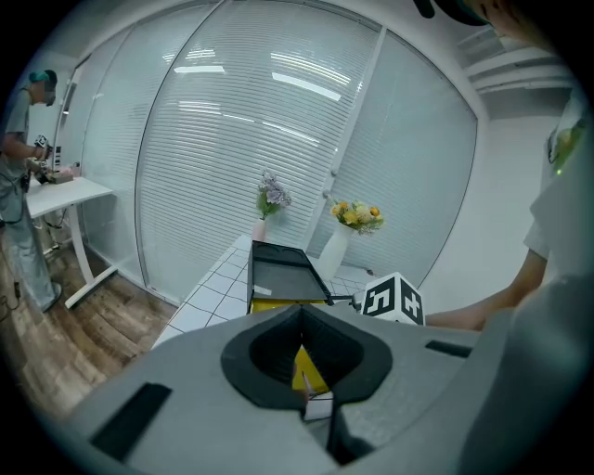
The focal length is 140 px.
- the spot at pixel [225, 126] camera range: 0.52 meters
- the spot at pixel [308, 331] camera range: 0.09 meters
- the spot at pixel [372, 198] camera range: 0.68 meters
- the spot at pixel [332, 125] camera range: 0.55 meters
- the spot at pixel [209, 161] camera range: 0.56 meters
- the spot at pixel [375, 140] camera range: 0.58 meters
